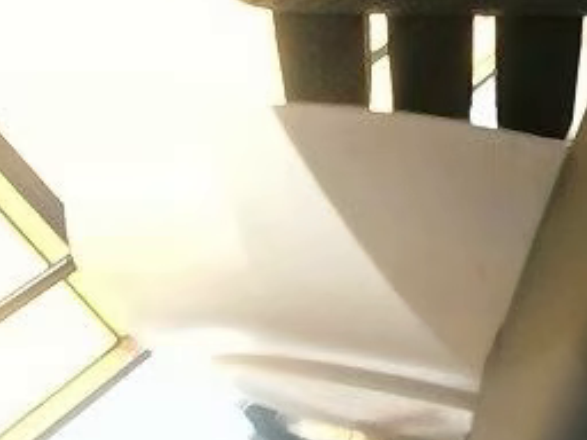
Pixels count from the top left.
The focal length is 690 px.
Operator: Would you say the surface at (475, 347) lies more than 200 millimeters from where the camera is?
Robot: no
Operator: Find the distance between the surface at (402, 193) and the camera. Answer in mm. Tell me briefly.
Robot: The surface at (402, 193) sits about 96 millimeters away.
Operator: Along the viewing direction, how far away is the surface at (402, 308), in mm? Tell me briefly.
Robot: It's roughly 97 millimeters from the lens.
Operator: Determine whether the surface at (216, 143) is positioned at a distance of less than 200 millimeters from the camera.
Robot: yes
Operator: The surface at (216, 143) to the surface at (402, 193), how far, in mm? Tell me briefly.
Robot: Roughly 28 millimeters in a straight line.
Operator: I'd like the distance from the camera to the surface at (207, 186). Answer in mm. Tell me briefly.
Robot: Its depth is about 110 millimeters.
